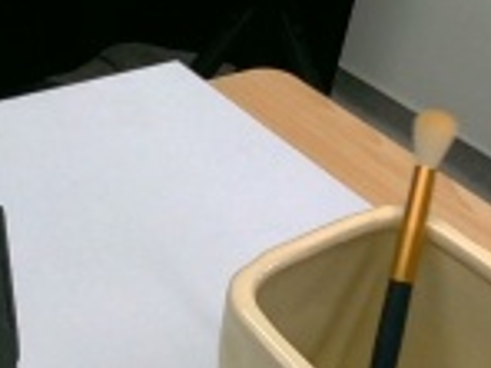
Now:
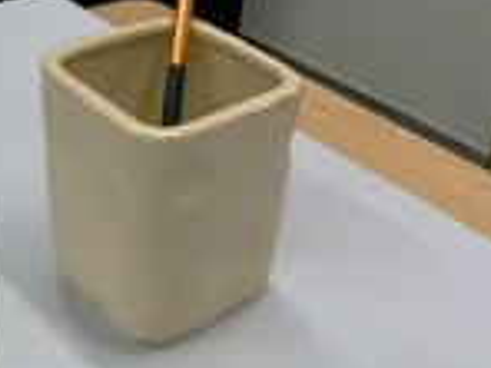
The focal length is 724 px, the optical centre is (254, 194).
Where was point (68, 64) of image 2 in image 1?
[261, 294]
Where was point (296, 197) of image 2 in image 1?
out of view
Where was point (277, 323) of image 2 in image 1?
out of view
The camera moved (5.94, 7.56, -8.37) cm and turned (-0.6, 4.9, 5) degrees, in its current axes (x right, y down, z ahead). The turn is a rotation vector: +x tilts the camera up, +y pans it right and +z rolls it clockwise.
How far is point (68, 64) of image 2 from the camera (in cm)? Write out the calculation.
In image 1: (261, 294)
Lens distortion: small
Without the rotation = (261, 294) rotated by (0.6, -4.9, -5) degrees = (207, 288)
Parallax in y = 288 - 64 = 224 px
Pixels from centre = 288 - 194 = 94 px
Depth = (focal length × move down - pixels from centre × move ahead) / parallax = (724 × 7.56 - 94 × (-8.37)) / 224 = (5473.44 - (-786.78)) / 224 = 6260.22 / 224 = 27.9 cm
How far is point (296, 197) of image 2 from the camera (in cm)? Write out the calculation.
In image 1: out of view, so can't triangulate
Estimated depth ≈ 40.1 cm
